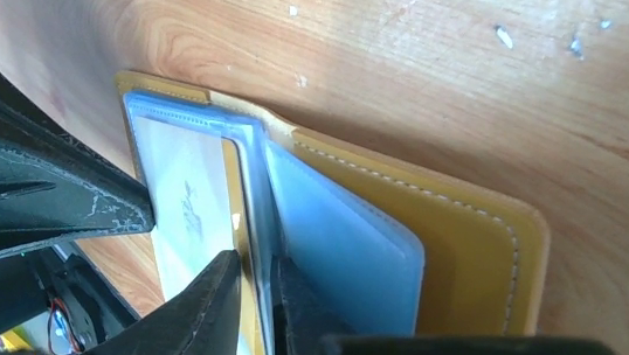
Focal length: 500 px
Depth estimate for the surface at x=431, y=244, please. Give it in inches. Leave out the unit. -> 4.1
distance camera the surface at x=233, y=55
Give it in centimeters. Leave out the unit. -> 13.4
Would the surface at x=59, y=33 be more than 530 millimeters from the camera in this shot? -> Nope
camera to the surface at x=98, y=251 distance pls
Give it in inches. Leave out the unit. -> 11.6
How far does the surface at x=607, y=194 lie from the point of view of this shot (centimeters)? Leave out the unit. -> 8.2
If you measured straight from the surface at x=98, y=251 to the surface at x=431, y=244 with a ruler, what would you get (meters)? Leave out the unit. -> 0.248
